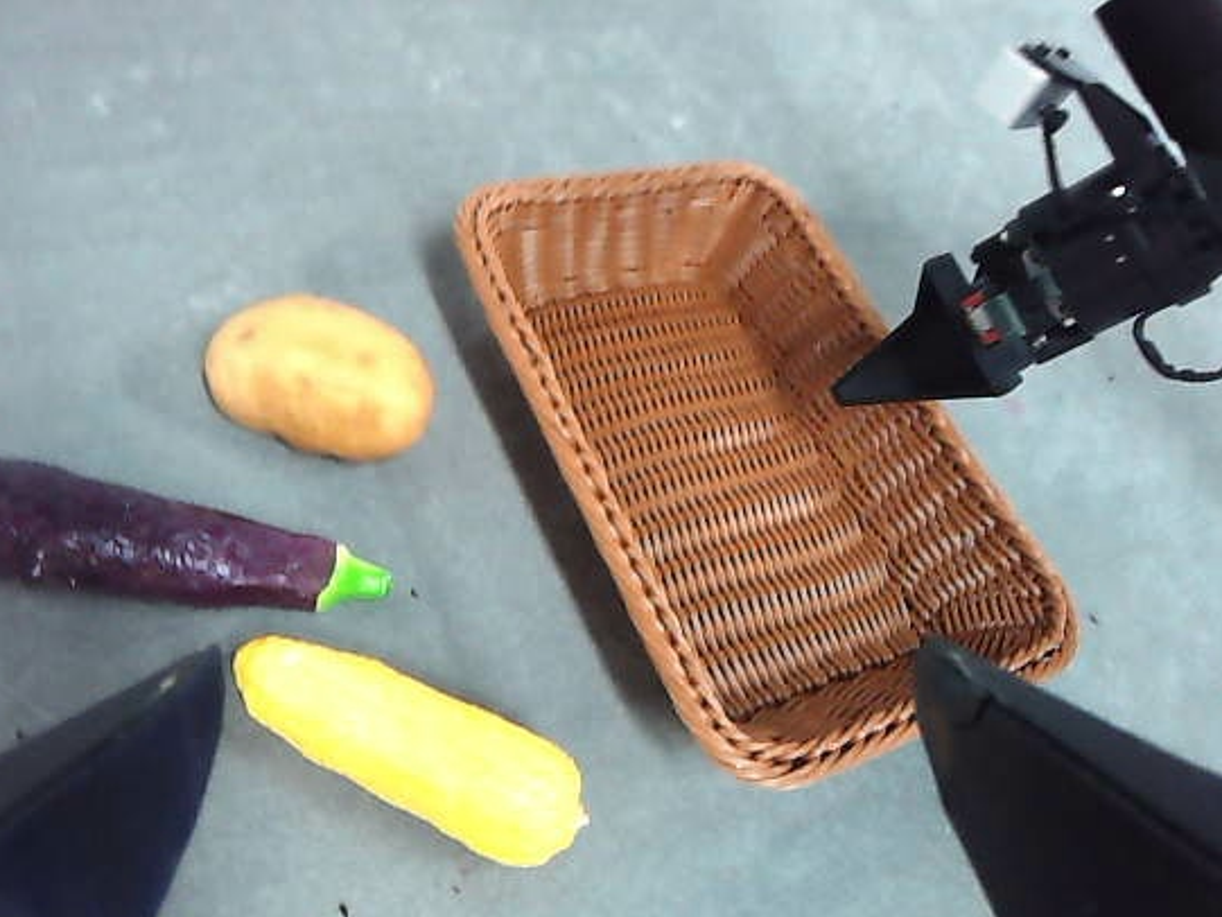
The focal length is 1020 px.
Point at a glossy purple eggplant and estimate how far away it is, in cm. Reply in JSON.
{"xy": [116, 538], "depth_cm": 36.5}
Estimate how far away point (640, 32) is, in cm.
68.3
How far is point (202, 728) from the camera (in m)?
0.12
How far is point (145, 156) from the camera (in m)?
0.50
